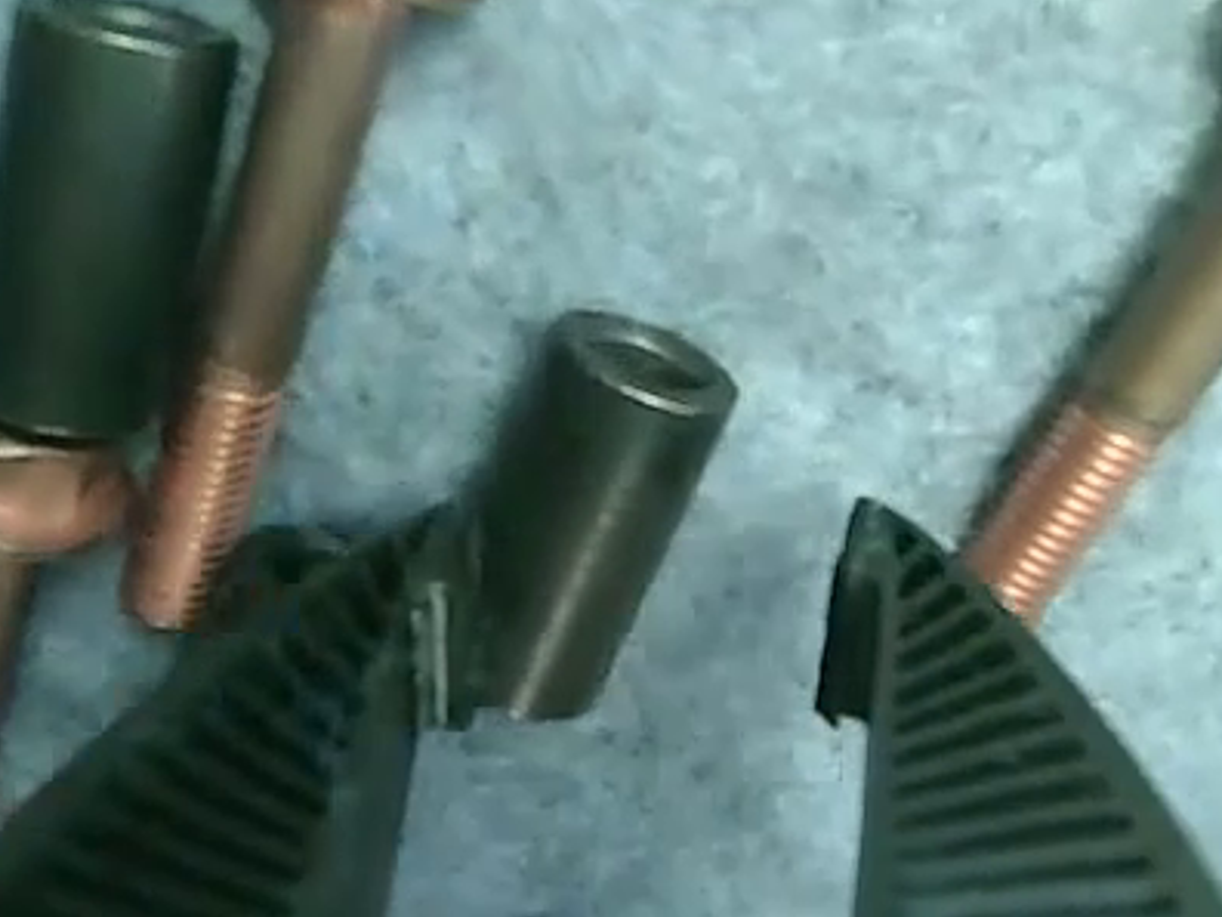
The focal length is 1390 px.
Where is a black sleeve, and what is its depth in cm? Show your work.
Pixel: (606, 514)
Opposite edges: (479, 706), (659, 327)
Size in the image = √((659 - 479)² + (706 - 327)²) = 420 px
Actual size ≈ 3.8 cm
Distance from the camera = focal length × actual size / size in the image = 1390 × 3.8 / 420 = 12.6 cm
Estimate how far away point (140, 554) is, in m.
0.130
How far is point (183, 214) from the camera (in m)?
0.114
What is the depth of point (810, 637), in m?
0.140
